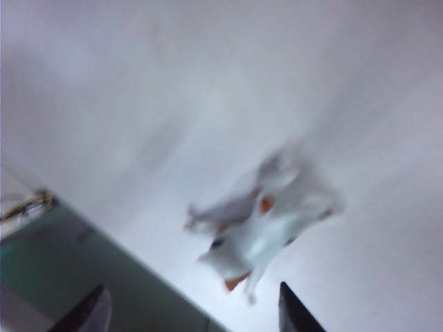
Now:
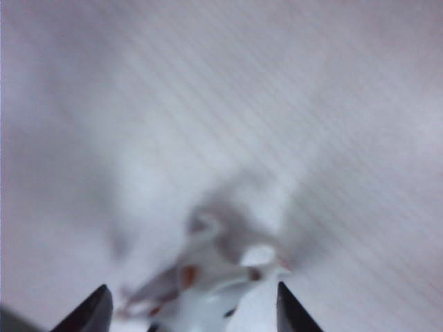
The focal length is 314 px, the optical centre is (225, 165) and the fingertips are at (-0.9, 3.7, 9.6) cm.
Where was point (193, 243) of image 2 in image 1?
[269, 179]
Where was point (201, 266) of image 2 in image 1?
[276, 199]
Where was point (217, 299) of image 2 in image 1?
[285, 227]
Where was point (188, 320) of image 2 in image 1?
[255, 238]
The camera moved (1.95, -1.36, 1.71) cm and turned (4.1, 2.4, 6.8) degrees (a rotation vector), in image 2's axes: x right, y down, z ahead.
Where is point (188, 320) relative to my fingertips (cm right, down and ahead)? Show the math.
Same point in image 1: (255, 238)
Lens distortion: small
With the camera's turn undone = (255, 238) rotated by (-4.1, -2.4, -6.8) degrees = (252, 258)
Shift in x = 252 - 188 = 64 px
Pixels from centre = 252 - 225 = 27 px
Depth = (focal length * move right - pixels from centre * move ahead) / shift = (314 * 1.95 - 27 * 1.71) / 64 = (612.3 - 46.17) / 64 = 566.13 / 64 = 8.8 cm
Right of the camera = (x - centre x) * depth / focal length = (188 - 225) * 8.8 / 314 = -1.0 cm
Down from the camera = (y - centre y) * depth / focal length = (320 - 165) * 8.8 / 314 = 4.3 cm
Offset = (right, down, depth) - fingertips = (-1.0, 4.3, 8.8) - (-0.9, 3.7, 9.6) = (-0.1, 0.6, -0.8) cm
Would closing now pinch that exact spot? yes
